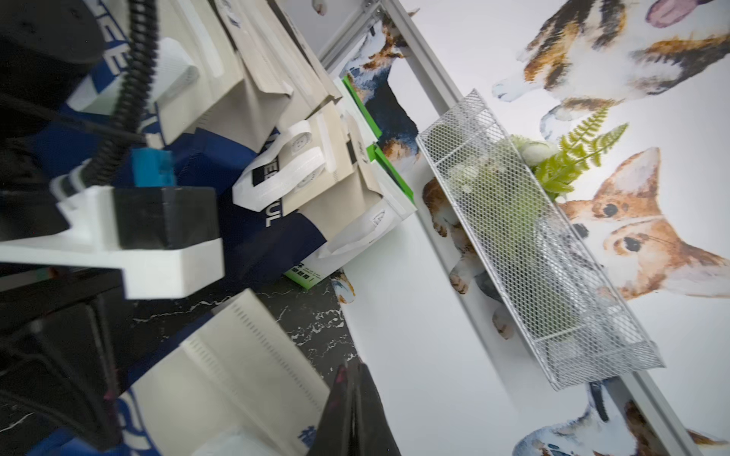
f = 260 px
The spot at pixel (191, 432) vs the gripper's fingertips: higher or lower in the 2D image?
In the 2D image, the spot at pixel (191, 432) appears lower than the gripper's fingertips.

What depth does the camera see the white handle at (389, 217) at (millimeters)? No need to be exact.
412 mm from the camera.

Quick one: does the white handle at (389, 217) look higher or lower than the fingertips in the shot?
The white handle at (389, 217) is higher in the shot.

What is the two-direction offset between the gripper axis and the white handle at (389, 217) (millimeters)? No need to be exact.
Go 52 mm right and 78 mm down.

